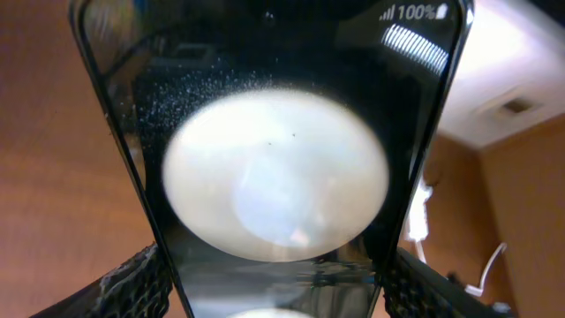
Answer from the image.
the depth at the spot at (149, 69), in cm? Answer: 6.3
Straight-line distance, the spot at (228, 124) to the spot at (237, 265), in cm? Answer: 4.8
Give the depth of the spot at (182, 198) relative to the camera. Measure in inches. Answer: 3.1
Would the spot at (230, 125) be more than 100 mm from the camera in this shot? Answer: No
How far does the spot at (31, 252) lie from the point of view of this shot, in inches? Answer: 16.5
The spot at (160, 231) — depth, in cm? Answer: 8.5
